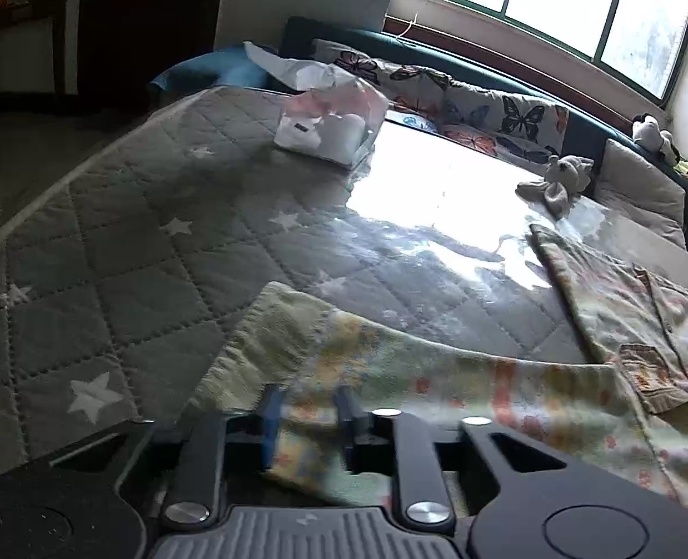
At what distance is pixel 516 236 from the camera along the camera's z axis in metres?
0.37

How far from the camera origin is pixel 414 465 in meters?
0.08

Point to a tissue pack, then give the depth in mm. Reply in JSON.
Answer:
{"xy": [334, 120], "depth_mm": 361}

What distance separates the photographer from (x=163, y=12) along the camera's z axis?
1717 mm

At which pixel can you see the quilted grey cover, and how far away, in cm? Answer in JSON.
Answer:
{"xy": [128, 259], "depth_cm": 22.0}

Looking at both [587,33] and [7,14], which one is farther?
[587,33]

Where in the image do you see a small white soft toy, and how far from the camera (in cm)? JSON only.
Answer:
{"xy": [559, 181], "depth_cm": 50.0}

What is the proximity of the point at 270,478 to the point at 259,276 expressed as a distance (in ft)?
0.40

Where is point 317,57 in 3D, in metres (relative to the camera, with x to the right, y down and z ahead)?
(-0.095, -0.920, 1.536)

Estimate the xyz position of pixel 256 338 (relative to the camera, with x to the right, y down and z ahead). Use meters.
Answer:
(-0.040, 0.027, 0.185)

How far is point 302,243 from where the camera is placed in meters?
0.27

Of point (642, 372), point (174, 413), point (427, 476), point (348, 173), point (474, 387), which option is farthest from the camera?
point (348, 173)

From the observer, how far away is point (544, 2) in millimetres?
1956

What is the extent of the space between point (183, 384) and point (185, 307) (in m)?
0.05

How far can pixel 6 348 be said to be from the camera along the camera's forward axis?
150mm

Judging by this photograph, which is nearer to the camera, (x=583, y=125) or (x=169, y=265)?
(x=169, y=265)

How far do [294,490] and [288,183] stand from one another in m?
0.25

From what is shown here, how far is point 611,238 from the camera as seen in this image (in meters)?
0.47

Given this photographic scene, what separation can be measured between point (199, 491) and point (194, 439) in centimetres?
2.0

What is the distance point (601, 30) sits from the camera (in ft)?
6.42
